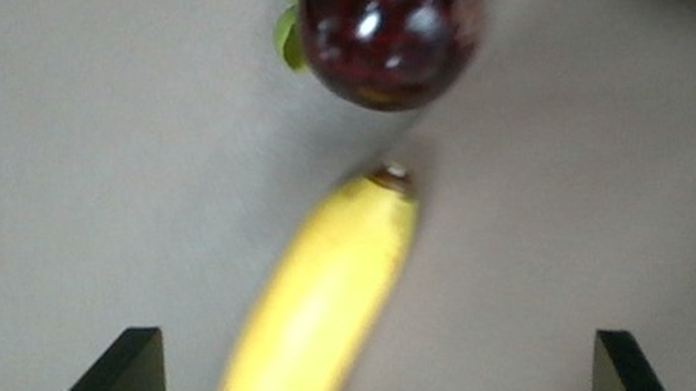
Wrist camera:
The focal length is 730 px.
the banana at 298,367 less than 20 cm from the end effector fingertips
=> Yep
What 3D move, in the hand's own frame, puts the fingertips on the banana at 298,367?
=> 3.1 cm left, 3.2 cm down and 6.6 cm forward
